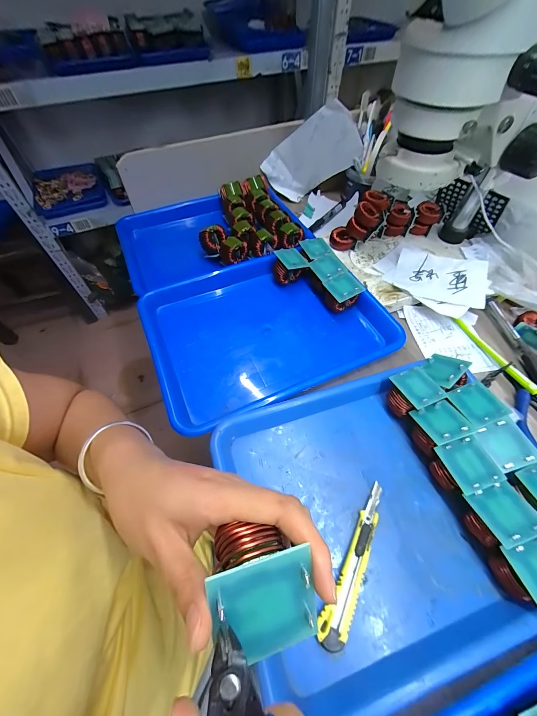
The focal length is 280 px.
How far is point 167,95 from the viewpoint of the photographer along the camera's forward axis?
0.986 metres

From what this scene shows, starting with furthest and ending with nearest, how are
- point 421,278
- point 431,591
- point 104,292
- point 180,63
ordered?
point 104,292
point 180,63
point 421,278
point 431,591

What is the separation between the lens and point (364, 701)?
19.9cm

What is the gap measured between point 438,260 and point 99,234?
59.89 inches

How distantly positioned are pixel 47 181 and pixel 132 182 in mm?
641

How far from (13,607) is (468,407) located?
0.397 m

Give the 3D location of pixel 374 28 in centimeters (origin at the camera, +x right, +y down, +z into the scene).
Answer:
(46.7, -145.3, 121.5)

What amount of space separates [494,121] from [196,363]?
47.7 cm

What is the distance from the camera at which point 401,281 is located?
1.461 ft

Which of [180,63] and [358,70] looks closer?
[180,63]

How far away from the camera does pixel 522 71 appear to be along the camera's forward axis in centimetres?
24.9

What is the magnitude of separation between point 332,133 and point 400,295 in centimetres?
38.4

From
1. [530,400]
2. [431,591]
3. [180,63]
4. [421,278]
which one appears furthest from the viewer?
[180,63]

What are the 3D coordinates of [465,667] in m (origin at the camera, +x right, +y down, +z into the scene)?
(0.144, 0.226, 0.201)

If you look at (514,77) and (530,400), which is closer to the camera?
(514,77)

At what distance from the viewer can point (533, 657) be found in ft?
0.684

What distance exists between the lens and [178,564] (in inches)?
5.00

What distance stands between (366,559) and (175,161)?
38.43 inches

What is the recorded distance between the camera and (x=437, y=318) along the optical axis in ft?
1.430

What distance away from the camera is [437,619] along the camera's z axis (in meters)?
0.237

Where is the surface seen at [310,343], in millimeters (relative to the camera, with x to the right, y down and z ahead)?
(63, -22, 412)

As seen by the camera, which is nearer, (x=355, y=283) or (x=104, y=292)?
(x=355, y=283)

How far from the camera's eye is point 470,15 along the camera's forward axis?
226 mm
